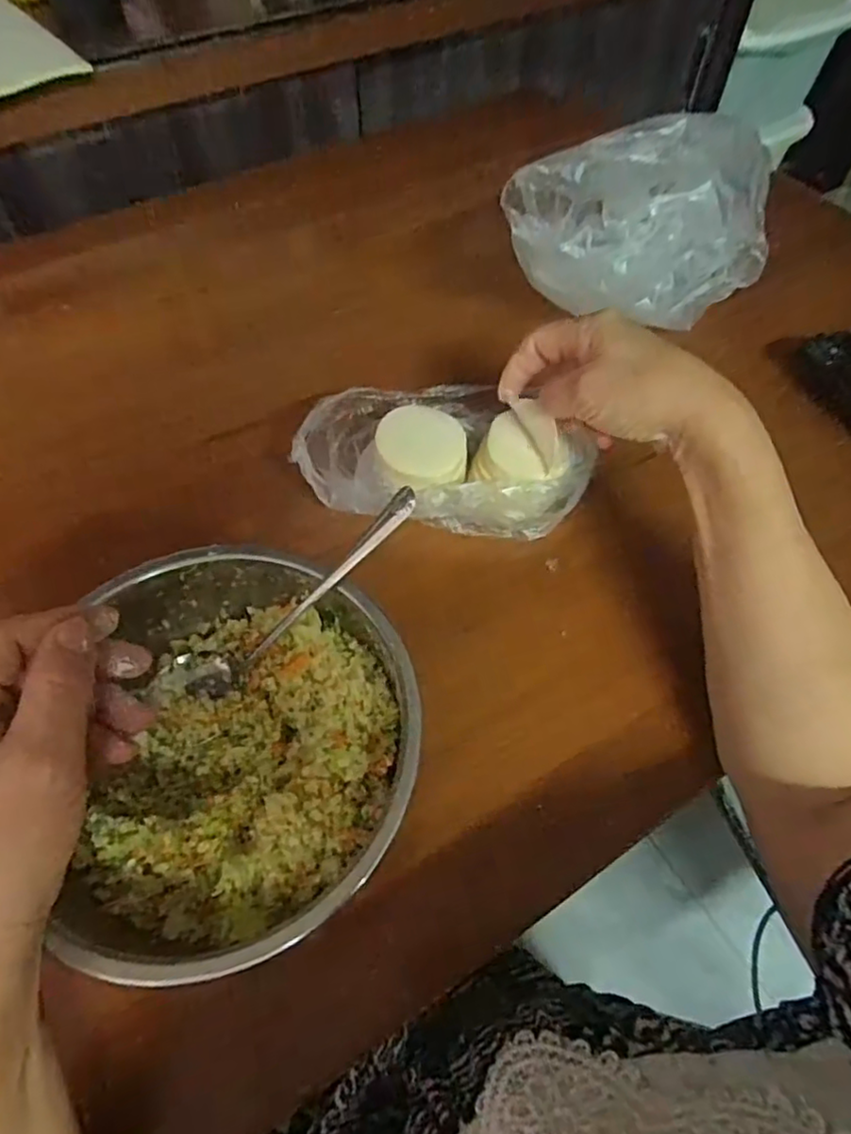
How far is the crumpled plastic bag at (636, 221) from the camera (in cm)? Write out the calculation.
Opposite edges: (500, 201), (767, 201)
Physical size across the line of sight ≈ 21.1 cm
Size in the image = 767 - 500 = 267 px
Focal length ≈ 640 px
Distance from the camera = focal length × physical size / size in the image = 640 × 21.1 / 267 = 50.6 cm
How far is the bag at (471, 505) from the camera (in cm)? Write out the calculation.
Opposite edges: (300, 426), (589, 482)
Physical size across the line of sight ≈ 20.4 cm
Size in the image = √((589 - 300)² + (482 - 426)²) = 294 px
Distance from the camera = focal length × physical size / size in the image = 640 × 20.4 / 294 = 44.4 cm
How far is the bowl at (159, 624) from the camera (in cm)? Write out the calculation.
Opposite edges: (233, 546), (233, 975)
Physical size across the line of sight ≈ 21.1 cm
Size in the image = 975 - 546 = 429 px
Distance from the camera = focal length × physical size / size in the image = 640 × 21.1 / 429 = 31.5 cm
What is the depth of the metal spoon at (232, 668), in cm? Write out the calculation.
Opposite edges: (152, 698), (415, 499)
Physical size across the line of sight ≈ 16.8 cm
Size in the image = √((415 - 152)² + (698 - 499)²) = 330 px
Distance from the camera = focal length × physical size / size in the image = 640 × 16.8 / 330 = 32.6 cm
